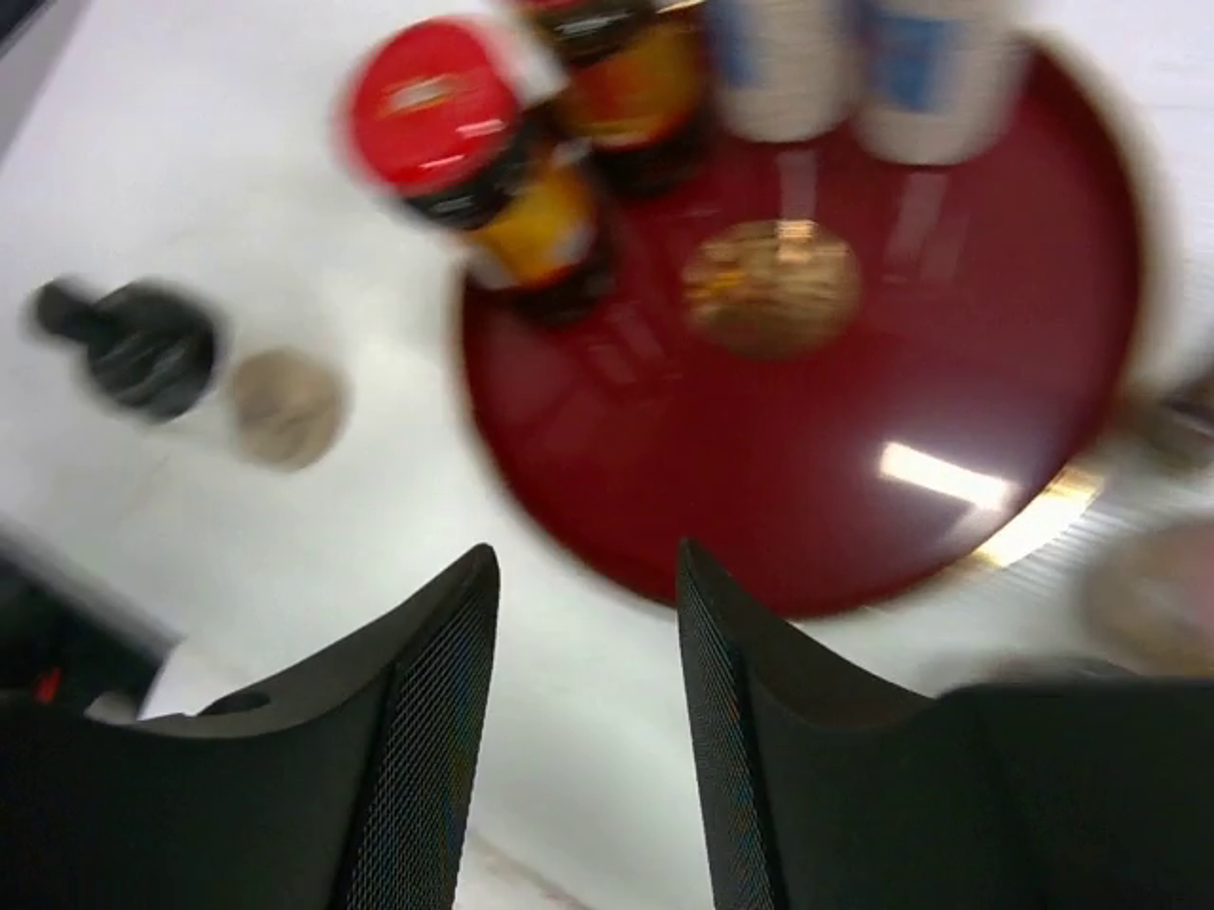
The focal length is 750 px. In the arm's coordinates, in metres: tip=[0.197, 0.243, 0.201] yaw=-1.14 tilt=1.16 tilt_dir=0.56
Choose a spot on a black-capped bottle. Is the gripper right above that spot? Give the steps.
Black-capped bottle: pixel (133, 342)
Going straight down, the gripper lands at: (727, 616)
Error right in the image ~ -0.217 m
Error up in the image ~ 0.110 m
Image right, in the arm's axes = (cos(yaw), sin(yaw)) = (cos(-1.14), sin(-1.14)) = (0.418, -0.909)
Image up, in the arm's axes = (-sin(yaw), cos(yaw)) = (0.909, 0.418)
Move = error right * image right + error up * image up = -0.217 * (0.418, -0.909) + 0.110 * (0.909, 0.418) = (0.009, 0.243) m
Goal = tip + move = (0.197, 0.243) + (0.009, 0.243) = (0.206, 0.486) m
Length of the move = sqrt(0.009**2 + 0.243**2) = 0.243 m
Lined up (within 0.02 m)? 0.243 >= 0.02, so no
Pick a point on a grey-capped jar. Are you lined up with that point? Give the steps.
Grey-capped jar: pixel (287, 406)
Going straight down, the gripper lands at: (727, 616)
Error right in the image ~ -0.215 m
Error up in the image ~ 0.111 m
Image right, in the arm's axes = (cos(yaw), sin(yaw)) = (cos(-1.14), sin(-1.14)) = (0.418, -0.909)
Image up, in the arm's axes = (-sin(yaw), cos(yaw)) = (0.909, 0.418)
Move = error right * image right + error up * image up = -0.215 * (0.418, -0.909) + 0.111 * (0.909, 0.418) = (0.011, 0.242) m
Goal = tip + move = (0.197, 0.243) + (0.011, 0.242) = (0.208, 0.485) m
Length of the move = sqrt(0.011**2 + 0.242**2) = 0.242 m
Lined up (within 0.02 m)? 0.242 >= 0.02, so no
